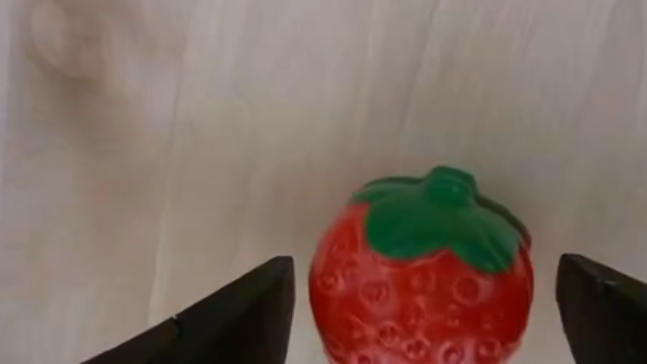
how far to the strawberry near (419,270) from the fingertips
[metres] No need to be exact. 0.03
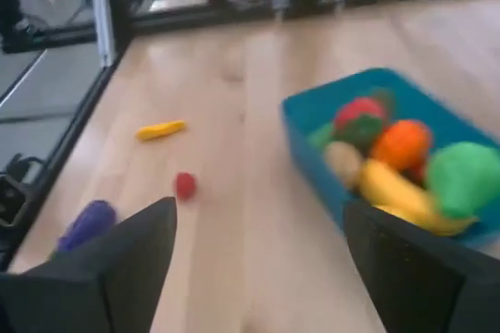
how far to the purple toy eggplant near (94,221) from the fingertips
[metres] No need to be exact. 0.24
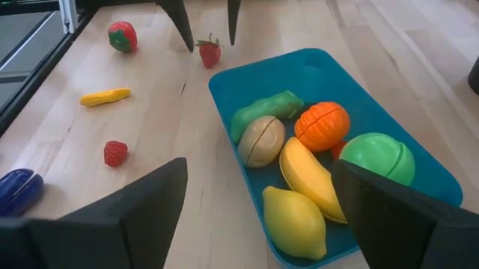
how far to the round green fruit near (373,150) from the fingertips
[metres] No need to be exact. 0.11
